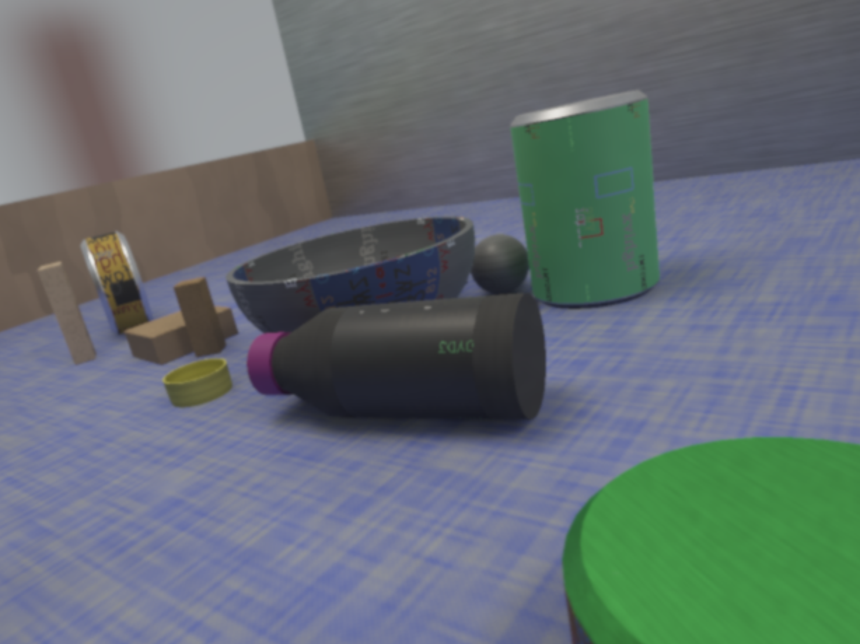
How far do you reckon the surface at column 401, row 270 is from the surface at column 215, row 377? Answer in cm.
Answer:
12.0 cm
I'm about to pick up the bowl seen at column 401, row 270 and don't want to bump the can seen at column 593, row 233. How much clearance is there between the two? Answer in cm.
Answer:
3.0 cm
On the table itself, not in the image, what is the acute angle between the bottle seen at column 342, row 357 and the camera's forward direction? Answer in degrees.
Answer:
65°
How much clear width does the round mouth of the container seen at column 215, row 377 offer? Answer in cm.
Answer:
3.4 cm
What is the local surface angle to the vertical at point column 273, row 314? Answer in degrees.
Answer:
16°
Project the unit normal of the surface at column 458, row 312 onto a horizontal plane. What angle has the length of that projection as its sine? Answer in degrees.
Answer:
22°
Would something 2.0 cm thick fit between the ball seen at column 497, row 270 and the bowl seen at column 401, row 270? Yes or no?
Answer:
no
